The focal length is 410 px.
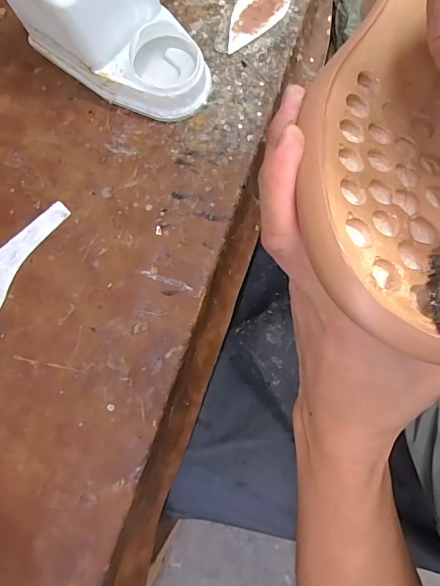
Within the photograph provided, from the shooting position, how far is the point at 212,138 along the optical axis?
15.78 inches

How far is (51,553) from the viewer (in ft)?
1.186

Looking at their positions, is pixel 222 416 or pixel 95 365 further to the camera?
pixel 222 416

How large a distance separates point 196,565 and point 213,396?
684 millimetres

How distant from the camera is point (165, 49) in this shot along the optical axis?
15.45 inches

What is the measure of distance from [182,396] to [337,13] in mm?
533

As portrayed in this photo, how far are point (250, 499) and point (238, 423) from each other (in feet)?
0.238

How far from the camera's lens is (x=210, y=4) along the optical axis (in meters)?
0.421

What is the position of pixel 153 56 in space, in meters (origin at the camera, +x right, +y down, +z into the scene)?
(-0.068, -0.243, 0.392)

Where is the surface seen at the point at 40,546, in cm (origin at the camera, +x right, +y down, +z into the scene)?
(-13.8, 19.2, 36.3)

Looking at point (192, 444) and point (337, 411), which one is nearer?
point (337, 411)

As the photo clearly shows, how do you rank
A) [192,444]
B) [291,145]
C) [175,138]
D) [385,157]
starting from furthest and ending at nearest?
[192,444], [175,138], [385,157], [291,145]

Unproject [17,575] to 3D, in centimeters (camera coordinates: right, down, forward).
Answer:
(-15.4, 21.2, 36.2)

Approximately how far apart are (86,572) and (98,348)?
16.7 cm

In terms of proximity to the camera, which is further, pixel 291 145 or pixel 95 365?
pixel 95 365

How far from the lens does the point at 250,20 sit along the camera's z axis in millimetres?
409

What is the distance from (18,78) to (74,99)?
0.230 ft

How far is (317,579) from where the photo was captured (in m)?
0.231

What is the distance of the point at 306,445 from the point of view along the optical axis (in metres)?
0.218

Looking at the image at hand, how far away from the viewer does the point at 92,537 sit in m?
0.362

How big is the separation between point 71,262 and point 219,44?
27.8 cm

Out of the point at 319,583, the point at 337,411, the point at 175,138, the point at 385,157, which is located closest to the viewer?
the point at 385,157

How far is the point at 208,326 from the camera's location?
0.442 meters
